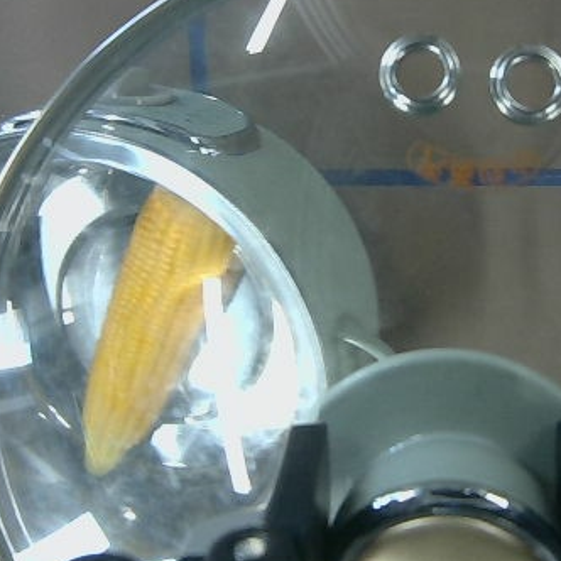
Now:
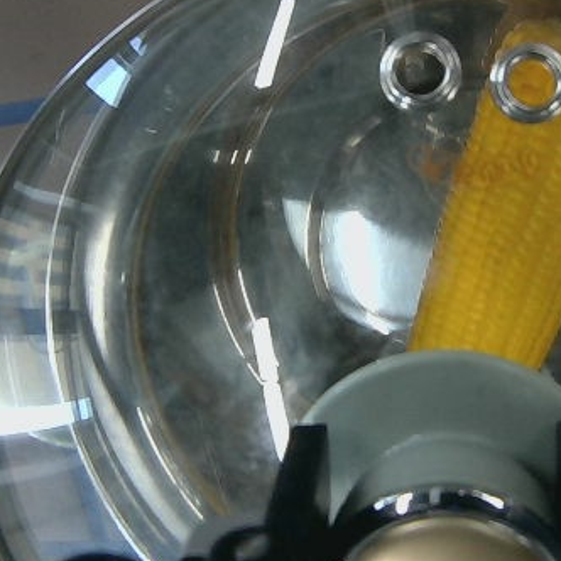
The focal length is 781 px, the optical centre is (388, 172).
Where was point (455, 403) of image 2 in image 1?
moved
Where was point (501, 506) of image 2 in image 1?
moved
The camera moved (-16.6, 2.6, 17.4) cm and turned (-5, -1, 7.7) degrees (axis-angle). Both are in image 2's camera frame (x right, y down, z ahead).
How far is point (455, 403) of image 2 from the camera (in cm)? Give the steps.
Same point in image 1: it moved, so can't triangulate
Depth by eye ~ 16.0 cm
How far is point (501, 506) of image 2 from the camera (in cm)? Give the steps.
Same point in image 1: it moved, so can't triangulate
Depth by eye ~ 13.7 cm
